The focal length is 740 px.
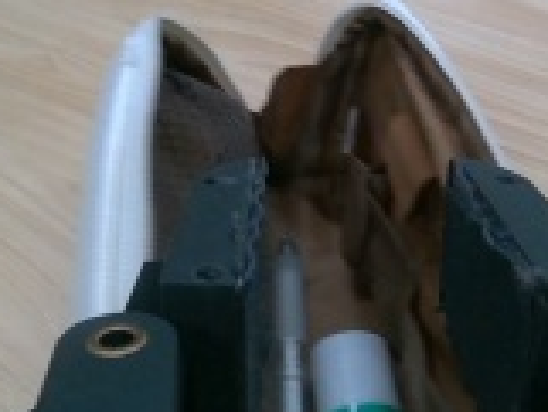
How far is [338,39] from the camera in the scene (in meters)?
0.245

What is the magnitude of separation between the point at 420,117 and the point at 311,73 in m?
0.079

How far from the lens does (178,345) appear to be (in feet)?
0.232

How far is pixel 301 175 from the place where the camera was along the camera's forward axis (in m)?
0.294

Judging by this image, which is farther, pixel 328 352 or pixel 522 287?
pixel 328 352

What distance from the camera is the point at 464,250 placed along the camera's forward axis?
0.298 ft

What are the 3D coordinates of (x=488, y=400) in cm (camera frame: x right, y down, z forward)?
(2.4, 2.2, 8.3)

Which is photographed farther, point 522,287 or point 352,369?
point 352,369

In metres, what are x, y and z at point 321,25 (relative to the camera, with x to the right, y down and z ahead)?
(0.025, -0.095, 0.385)

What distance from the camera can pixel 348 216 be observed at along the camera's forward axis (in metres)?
0.264

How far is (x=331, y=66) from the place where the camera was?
0.837 ft

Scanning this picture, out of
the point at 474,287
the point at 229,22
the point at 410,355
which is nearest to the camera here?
the point at 474,287

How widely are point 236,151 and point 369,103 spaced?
0.046 metres

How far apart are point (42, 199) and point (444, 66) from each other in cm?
19.8

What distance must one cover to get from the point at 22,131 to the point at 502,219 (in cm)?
30.4

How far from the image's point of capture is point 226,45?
1.247ft

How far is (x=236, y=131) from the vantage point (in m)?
0.245

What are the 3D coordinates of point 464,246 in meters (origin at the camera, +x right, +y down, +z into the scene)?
(0.024, 0.005, 0.091)

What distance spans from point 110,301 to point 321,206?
16.5 cm

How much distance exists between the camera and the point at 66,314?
0.279m

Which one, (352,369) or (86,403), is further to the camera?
(352,369)

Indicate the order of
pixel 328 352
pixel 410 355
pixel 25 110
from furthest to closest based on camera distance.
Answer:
1. pixel 25 110
2. pixel 328 352
3. pixel 410 355

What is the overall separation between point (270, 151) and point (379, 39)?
7.0cm
